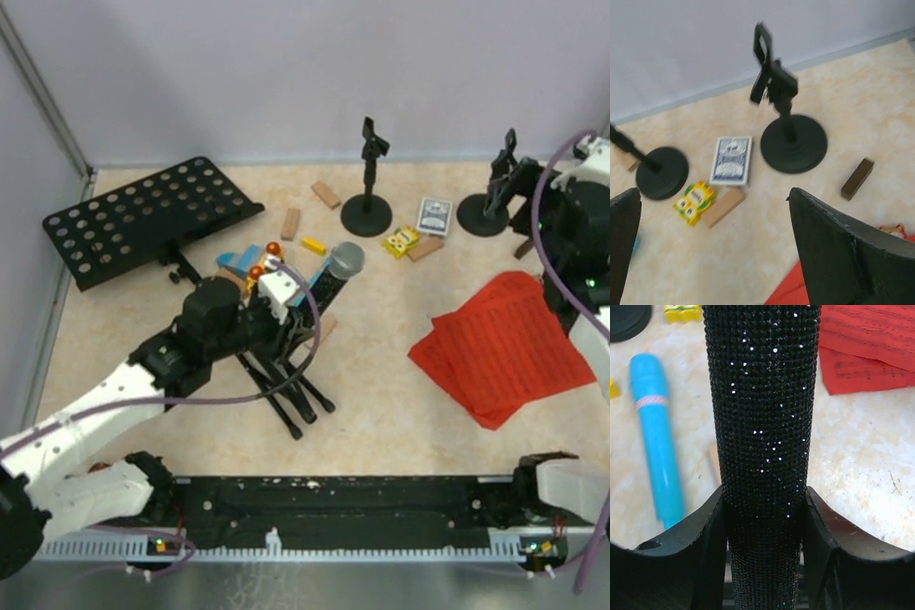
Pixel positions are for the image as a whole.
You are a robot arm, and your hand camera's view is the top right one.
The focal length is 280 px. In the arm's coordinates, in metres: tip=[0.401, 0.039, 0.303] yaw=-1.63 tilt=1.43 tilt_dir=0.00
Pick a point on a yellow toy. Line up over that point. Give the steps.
Yellow toy: at (694, 202)
Spot straight below the gripper: (789, 271)
Offset right in the picture ≈ -0.139 m
Offset up in the picture ≈ 0.112 m
Picture right, in the arm's axes = (cos(yaw), sin(yaw)) = (cos(-1.63), sin(-1.63)) = (-0.059, -0.998)
Picture up, in the arm's axes = (-sin(yaw), cos(yaw)) = (0.998, -0.059)
Move = offset right · picture right + offset up · picture up = -0.139 · (-0.059, -0.998) + 0.112 · (0.998, -0.059) = (0.120, 0.132) m
Goal = tip + move = (0.401, 0.039) + (0.120, 0.132) = (0.521, 0.171) m
Distance to move = √(0.120² + 0.132²) = 0.178 m
Lined up before the move (within 0.02 m)? 0.178 ≥ 0.02, so no
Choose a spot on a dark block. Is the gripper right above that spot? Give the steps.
Dark block: at (856, 178)
Spot straight below the gripper: (789, 271)
Offset right in the picture ≈ 0.110 m
Offset up in the picture ≈ 0.111 m
Picture right, in the arm's axes = (cos(yaw), sin(yaw)) = (cos(-1.63), sin(-1.63)) = (-0.059, -0.998)
Picture up, in the arm's axes = (-sin(yaw), cos(yaw)) = (0.998, -0.059)
Move = offset right · picture right + offset up · picture up = 0.110 · (-0.059, -0.998) + 0.111 · (0.998, -0.059) = (0.104, -0.116) m
Goal = tip + move = (0.401, 0.039) + (0.104, -0.116) = (0.505, -0.077) m
Distance to move = √(0.104² + (-0.116)²) = 0.156 m
Lined up (within 0.02 m)? 0.156 ≥ 0.02, so no
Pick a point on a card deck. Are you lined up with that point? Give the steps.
Card deck: at (731, 159)
Spot straight below the gripper: (789, 271)
Offset right in the picture ≈ -0.074 m
Offset up in the picture ≈ 0.179 m
Picture right, in the arm's axes = (cos(yaw), sin(yaw)) = (cos(-1.63), sin(-1.63)) = (-0.059, -0.998)
Picture up, in the arm's axes = (-sin(yaw), cos(yaw)) = (0.998, -0.059)
Move = offset right · picture right + offset up · picture up = -0.074 · (-0.059, -0.998) + 0.179 · (0.998, -0.059) = (0.183, 0.063) m
Goal = tip + move = (0.401, 0.039) + (0.183, 0.063) = (0.584, 0.102) m
Distance to move = √(0.183² + 0.063²) = 0.194 m
Lined up (within 0.02 m)? 0.194 ≥ 0.02, so no
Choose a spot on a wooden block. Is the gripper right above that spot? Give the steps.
Wooden block: at (723, 206)
Spot straight below the gripper: (789, 271)
Offset right in the picture ≈ -0.091 m
Offset up in the picture ≈ 0.101 m
Picture right, in the arm's axes = (cos(yaw), sin(yaw)) = (cos(-1.63), sin(-1.63)) = (-0.059, -0.998)
Picture up, in the arm's axes = (-sin(yaw), cos(yaw)) = (0.998, -0.059)
Move = offset right · picture right + offset up · picture up = -0.091 · (-0.059, -0.998) + 0.101 · (0.998, -0.059) = (0.106, 0.085) m
Goal = tip + move = (0.401, 0.039) + (0.106, 0.085) = (0.507, 0.124) m
Distance to move = √(0.106² + 0.085²) = 0.136 m
Lined up (within 0.02 m)? 0.136 ≥ 0.02, so no
